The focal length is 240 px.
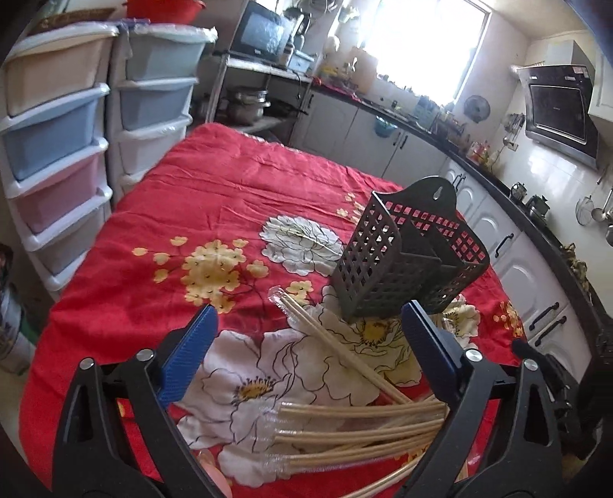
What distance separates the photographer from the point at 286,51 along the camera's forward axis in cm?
100.1

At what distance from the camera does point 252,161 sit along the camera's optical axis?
0.440 meters

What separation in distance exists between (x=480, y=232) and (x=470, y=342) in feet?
2.935

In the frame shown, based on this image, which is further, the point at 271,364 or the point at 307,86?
the point at 307,86

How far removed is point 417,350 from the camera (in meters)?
0.087

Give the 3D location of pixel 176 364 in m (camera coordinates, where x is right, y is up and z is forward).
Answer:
(-0.047, -0.043, 0.068)

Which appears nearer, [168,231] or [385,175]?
[168,231]

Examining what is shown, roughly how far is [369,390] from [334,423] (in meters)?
0.050

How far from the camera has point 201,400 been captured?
0.136 meters

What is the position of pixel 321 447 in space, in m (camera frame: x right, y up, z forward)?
(0.012, -0.161, 0.135)

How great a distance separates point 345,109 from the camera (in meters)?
1.628

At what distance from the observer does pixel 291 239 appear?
0.301m

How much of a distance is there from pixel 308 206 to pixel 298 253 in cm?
11.5

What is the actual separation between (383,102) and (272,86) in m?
1.090

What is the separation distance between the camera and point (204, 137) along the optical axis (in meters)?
0.452

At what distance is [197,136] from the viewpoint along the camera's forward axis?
1.460ft

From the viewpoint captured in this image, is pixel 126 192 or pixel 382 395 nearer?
pixel 382 395

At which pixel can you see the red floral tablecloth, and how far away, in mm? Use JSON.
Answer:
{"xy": [215, 199], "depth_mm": 313}
